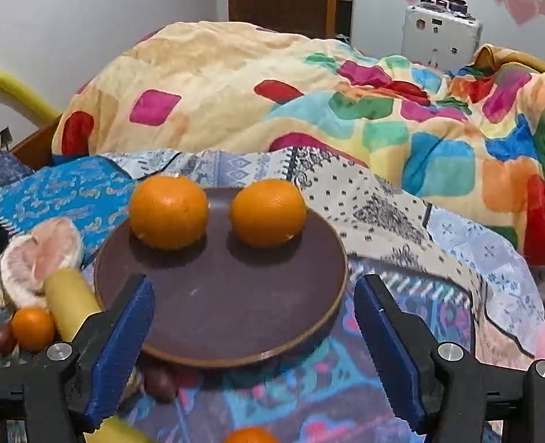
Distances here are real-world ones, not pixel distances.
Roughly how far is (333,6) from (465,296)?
6.198 feet

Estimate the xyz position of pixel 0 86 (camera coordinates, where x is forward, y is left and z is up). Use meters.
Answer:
(0.965, 1.002, 0.482)

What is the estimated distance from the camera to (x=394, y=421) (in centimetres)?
18.8

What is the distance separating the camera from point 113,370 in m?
0.075

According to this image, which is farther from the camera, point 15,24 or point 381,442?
point 15,24

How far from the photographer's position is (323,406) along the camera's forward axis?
0.199m

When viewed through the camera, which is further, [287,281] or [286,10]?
[286,10]

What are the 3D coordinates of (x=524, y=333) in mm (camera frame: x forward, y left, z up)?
(378, -342, -158)

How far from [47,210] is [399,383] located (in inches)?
15.16

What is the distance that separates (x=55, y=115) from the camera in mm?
1275

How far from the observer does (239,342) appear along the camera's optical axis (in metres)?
0.221

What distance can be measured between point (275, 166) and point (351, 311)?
253mm

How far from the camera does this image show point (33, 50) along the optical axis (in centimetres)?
107.8

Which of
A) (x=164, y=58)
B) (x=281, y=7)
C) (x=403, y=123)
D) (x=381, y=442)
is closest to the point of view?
(x=381, y=442)

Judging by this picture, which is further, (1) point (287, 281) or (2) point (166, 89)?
(2) point (166, 89)

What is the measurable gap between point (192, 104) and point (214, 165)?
0.176m

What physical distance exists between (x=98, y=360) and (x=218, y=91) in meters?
0.606

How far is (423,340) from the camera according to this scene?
0.081 m

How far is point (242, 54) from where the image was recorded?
78.5cm

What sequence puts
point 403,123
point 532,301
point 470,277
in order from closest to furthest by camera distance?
1. point 470,277
2. point 532,301
3. point 403,123

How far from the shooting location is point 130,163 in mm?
490

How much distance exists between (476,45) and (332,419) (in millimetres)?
1657

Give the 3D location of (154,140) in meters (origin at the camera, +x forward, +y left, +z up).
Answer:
(0.566, 0.198, 0.135)
